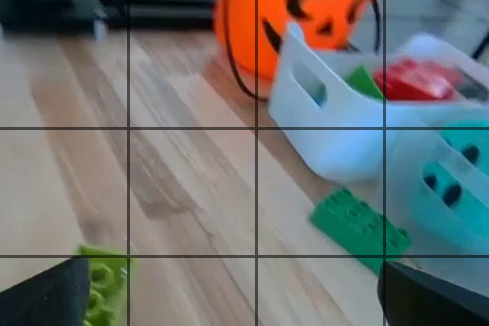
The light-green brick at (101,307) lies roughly 103mm from the fingertips.
